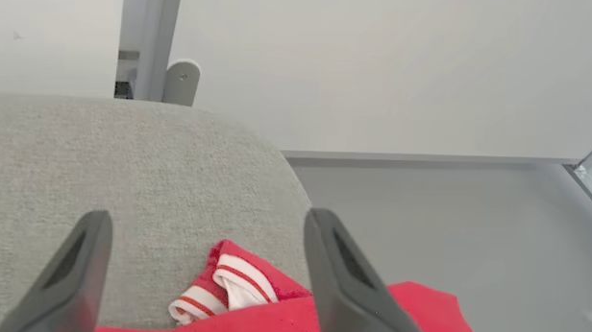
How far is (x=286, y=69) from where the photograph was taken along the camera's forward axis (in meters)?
0.754

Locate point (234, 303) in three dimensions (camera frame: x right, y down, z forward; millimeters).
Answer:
(-36, 79, 278)

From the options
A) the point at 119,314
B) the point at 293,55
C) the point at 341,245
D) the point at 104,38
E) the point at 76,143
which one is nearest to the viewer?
the point at 341,245

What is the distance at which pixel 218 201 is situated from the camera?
362 mm

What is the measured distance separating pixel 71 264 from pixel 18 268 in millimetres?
207

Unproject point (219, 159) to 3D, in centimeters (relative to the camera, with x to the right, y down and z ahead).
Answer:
(-6.5, -0.5, 40.0)

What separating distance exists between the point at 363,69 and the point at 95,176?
58.3cm

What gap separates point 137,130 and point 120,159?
41 millimetres

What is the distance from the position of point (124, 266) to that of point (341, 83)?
24.07 inches

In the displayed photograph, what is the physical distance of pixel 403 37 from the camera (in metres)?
0.788

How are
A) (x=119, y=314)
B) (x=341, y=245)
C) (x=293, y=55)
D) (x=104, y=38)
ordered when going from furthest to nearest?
(x=293, y=55), (x=104, y=38), (x=119, y=314), (x=341, y=245)

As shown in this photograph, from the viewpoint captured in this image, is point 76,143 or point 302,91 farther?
point 302,91

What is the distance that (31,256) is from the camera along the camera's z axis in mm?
260

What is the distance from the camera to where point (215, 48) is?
26.09 inches

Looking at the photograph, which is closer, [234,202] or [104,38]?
[234,202]

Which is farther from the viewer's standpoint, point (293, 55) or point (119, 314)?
point (293, 55)

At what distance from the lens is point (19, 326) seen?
7.0cm

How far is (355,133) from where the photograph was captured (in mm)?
898

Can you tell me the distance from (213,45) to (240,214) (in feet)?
1.212

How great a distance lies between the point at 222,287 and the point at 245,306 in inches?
0.80

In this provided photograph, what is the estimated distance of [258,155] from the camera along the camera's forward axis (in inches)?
16.76

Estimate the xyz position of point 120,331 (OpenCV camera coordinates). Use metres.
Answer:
(-0.083, 0.080, 0.221)

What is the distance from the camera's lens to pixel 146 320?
0.267 meters
